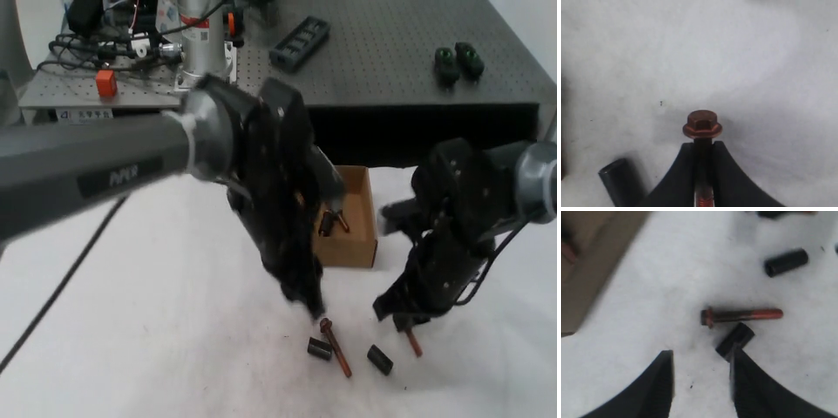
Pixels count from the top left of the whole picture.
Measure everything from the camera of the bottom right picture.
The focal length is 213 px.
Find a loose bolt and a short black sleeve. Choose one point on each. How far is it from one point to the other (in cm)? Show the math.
Loose bolt: pixel (740, 315), depth ≈ 20.5 cm
Short black sleeve: pixel (735, 340), depth ≈ 19.8 cm
Gap in the image plane ≈ 2.4 cm
Depth gap = 20.5 − 19.8 = 0.7 cm
Straight-line distance = √(gap in the image plane² + depth gap²) = √(2.4² + 0.7²) = 2.5 cm
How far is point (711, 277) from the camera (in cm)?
21.0
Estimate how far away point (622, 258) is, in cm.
20.3
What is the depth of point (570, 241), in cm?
20.0
